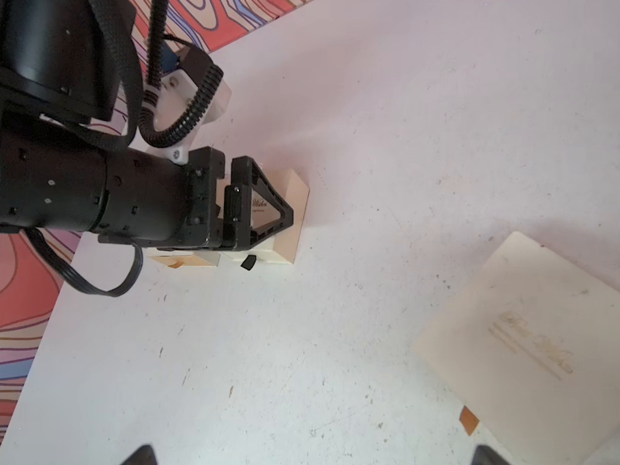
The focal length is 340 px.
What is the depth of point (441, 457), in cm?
21.5
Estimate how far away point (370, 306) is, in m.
0.276
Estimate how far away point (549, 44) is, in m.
0.272
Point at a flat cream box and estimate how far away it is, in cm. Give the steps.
Location: (551, 346)
Endpoints: (476, 417), (611, 287)
Size in pixels = sqrt((611 - 476)**2 + (417 - 287)**2) = 187 px
Actual size ~ 9.2 cm
Distance = focal length * actual size / size in pixels = 340 * 9.2 / 187 = 16.7 cm
